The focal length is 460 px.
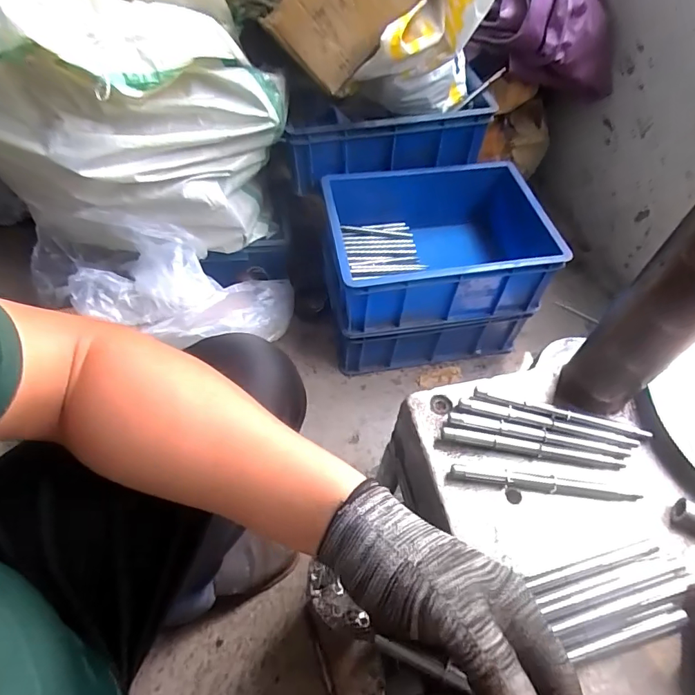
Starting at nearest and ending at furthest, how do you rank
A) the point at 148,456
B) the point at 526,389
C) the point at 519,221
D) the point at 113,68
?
the point at 148,456, the point at 526,389, the point at 113,68, the point at 519,221

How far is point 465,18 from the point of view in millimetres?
699

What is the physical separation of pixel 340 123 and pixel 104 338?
0.65m

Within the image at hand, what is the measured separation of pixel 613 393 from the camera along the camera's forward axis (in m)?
0.43

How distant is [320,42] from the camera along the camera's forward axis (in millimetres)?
733

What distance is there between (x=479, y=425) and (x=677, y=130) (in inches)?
40.95

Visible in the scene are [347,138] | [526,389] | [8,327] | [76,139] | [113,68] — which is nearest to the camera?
[8,327]

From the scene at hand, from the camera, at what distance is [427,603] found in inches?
9.27

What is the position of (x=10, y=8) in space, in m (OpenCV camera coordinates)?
(-0.419, -0.421, 0.577)

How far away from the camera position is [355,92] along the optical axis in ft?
2.74

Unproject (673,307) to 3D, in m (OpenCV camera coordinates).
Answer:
(0.242, -0.029, 0.344)

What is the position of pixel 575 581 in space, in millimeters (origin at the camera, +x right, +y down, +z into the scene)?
(175, 179, 356)

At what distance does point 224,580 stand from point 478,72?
1048 mm

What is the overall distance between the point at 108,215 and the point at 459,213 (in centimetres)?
69.7

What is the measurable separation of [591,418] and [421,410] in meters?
0.16

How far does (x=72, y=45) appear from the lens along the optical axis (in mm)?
636

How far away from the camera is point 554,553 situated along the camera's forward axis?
1.224 ft

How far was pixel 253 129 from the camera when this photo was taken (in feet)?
2.60

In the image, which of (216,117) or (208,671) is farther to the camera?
(216,117)

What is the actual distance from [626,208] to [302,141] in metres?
0.87

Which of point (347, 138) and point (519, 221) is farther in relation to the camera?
point (519, 221)

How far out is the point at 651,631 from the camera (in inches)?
13.40

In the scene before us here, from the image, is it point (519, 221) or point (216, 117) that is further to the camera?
point (519, 221)
